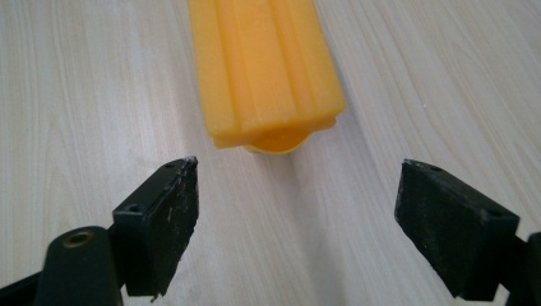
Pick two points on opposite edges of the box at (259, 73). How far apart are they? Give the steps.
Actual size ≈ 7.1 cm
Edge pixels: (198, 82), (333, 63)
Apparent size = √((333 - 198)² + (82 - 63)²) = 136 px
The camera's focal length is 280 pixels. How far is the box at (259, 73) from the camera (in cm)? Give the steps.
Distance = focal length · actual size / apparent size = 280 · 7.1 / 136 = 14.6 cm
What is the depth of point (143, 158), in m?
0.219
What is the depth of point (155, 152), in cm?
22.1
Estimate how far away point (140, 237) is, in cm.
6.5
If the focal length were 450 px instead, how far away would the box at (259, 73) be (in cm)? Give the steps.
Distance = focal length · actual size / apparent size = 450 · 7.1 / 136 = 23.5 cm
